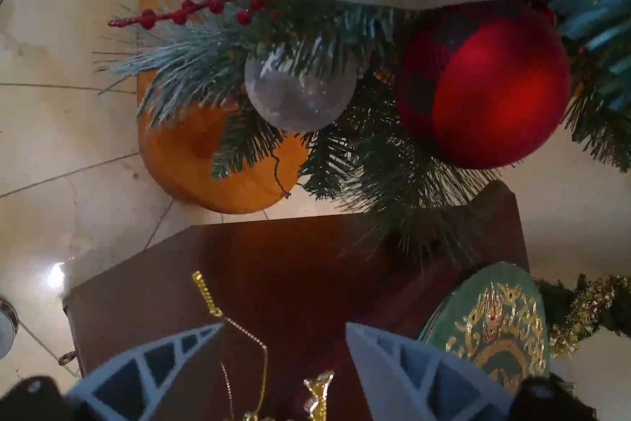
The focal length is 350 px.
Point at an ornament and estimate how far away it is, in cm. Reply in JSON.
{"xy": [305, 102], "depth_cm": 23.4}
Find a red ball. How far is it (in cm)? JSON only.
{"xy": [484, 72], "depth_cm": 12.7}
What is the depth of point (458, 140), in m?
0.146
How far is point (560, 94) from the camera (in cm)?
13.1
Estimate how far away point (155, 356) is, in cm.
9.2
